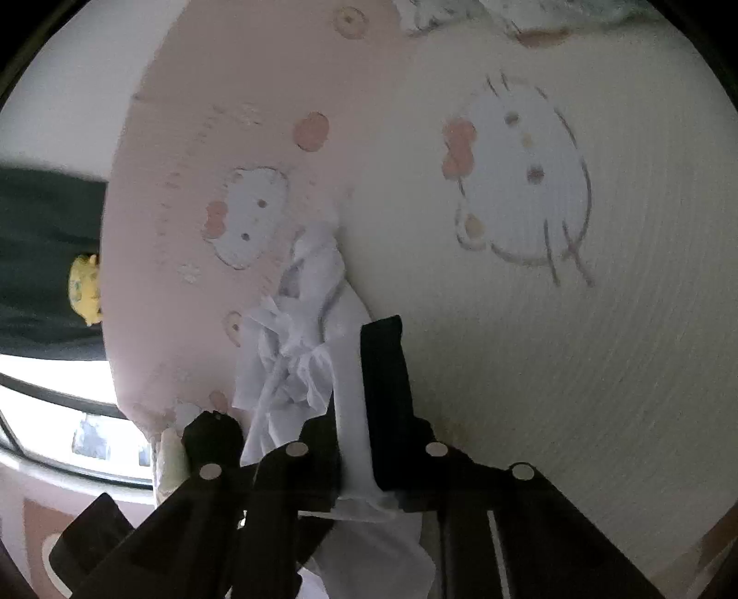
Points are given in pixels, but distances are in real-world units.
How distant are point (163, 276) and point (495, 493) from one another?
580mm

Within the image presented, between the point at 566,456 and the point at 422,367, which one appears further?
the point at 422,367

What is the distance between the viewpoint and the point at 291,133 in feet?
1.206

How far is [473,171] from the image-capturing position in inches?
6.81

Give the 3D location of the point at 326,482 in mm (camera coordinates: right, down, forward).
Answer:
(-12, 48, 72)

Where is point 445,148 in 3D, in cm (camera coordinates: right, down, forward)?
(6.4, -13.8, 19.8)

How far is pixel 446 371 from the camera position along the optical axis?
0.555ft

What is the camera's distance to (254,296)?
1.487ft

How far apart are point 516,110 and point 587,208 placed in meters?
0.097

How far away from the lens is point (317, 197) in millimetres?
387

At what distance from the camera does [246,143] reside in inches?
14.59

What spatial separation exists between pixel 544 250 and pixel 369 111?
0.323m

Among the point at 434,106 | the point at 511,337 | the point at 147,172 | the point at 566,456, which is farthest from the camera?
the point at 147,172

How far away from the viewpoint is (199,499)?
55mm

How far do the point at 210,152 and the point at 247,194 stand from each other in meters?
0.109

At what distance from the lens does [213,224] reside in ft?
1.372

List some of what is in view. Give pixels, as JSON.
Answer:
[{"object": "window", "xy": [69, 429]}, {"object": "dark curtain", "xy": [42, 258]}]

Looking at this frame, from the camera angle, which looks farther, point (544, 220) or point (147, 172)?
point (147, 172)
